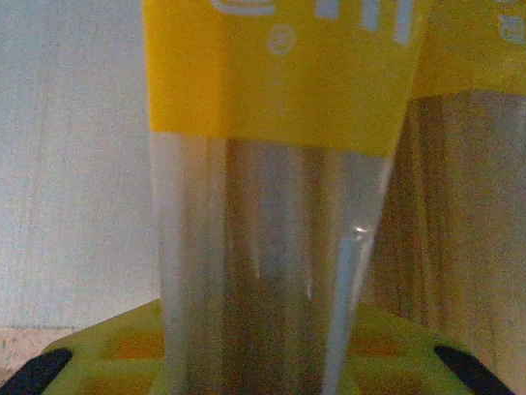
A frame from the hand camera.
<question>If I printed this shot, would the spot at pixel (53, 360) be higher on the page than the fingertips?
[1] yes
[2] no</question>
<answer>2</answer>
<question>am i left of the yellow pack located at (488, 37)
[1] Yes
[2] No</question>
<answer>1</answer>
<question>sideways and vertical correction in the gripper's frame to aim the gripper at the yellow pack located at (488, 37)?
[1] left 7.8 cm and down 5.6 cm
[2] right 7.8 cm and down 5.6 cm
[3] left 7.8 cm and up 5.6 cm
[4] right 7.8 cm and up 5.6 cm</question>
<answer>4</answer>
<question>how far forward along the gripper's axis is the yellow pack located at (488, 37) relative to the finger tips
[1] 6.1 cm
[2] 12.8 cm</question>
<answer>1</answer>
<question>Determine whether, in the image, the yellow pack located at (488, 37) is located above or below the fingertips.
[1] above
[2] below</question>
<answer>1</answer>
